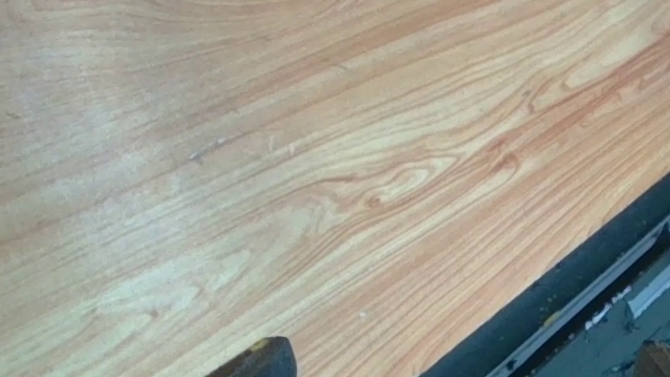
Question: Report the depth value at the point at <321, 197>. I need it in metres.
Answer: I'd estimate 0.275 metres.

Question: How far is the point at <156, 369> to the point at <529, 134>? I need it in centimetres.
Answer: The distance is about 18.2 centimetres.

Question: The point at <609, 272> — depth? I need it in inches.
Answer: Roughly 15.3 inches.

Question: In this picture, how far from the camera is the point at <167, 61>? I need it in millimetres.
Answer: It's about 242 millimetres away.

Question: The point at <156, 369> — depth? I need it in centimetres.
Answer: I'd say 24.5 centimetres.

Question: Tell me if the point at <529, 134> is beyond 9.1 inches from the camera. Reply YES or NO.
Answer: YES

